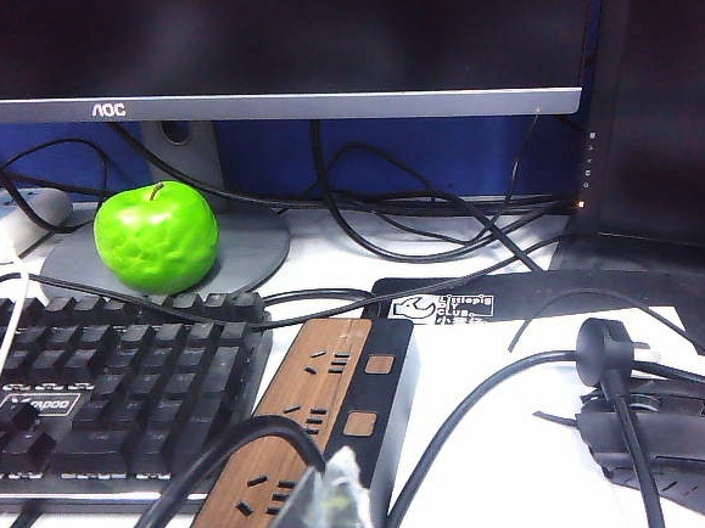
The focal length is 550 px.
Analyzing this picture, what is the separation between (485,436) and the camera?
0.290 metres

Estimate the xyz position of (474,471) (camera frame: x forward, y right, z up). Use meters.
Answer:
(0.272, 0.060, -0.102)

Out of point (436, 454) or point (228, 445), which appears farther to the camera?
point (436, 454)

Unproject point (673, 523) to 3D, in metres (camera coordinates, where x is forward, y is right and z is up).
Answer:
(0.243, 0.143, -0.115)

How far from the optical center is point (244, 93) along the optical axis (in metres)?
0.365

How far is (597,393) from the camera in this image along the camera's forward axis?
0.284 metres

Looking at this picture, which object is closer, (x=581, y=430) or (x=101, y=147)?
(x=581, y=430)

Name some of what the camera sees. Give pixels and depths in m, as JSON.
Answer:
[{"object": "black card", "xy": [446, 305], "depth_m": 0.391}, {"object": "monitor", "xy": [281, 104], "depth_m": 0.362}]

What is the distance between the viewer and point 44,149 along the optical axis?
565 millimetres

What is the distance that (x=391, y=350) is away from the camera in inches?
11.97

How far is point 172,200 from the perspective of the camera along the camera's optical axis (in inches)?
15.08

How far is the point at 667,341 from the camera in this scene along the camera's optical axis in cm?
33.2

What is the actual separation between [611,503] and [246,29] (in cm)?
32.8

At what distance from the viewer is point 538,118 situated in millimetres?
510

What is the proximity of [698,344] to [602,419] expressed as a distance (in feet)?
0.336

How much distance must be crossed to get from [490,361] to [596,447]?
0.084 m

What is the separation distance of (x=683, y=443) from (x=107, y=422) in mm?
267

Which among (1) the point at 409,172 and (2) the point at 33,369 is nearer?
(2) the point at 33,369
